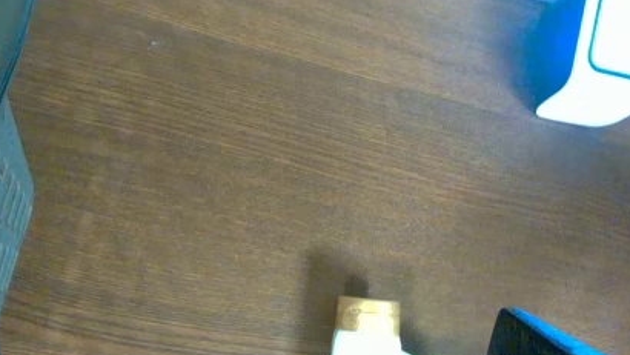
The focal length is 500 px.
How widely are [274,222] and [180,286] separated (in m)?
0.093

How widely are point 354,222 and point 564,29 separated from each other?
28.4 cm

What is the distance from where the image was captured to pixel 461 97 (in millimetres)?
512

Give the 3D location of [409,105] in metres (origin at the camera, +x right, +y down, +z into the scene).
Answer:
(0.088, -0.069, 0.492)

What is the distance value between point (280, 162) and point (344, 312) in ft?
0.445

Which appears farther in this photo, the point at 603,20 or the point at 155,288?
the point at 603,20

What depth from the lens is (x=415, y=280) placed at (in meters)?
0.450

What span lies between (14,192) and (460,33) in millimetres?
443

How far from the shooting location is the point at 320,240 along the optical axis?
43.0 cm

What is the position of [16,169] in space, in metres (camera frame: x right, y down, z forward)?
(-0.169, -0.004, 0.262)

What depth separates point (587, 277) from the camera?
1.672 ft

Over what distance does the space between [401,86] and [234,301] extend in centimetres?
25.7

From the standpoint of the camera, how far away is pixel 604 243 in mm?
525

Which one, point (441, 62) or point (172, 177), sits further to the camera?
point (441, 62)

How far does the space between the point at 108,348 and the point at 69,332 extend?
0.100 feet

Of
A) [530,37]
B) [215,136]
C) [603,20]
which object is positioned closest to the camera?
[215,136]

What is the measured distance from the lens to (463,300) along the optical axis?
18.13 inches

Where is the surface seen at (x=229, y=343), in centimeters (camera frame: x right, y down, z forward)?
(-6.7, 12.9, 38.6)

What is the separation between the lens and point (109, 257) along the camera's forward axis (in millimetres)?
370

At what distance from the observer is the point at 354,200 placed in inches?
17.68

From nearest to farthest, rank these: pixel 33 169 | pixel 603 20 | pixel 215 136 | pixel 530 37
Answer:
pixel 33 169 < pixel 215 136 < pixel 603 20 < pixel 530 37

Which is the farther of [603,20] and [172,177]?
[603,20]

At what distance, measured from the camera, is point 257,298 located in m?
0.401
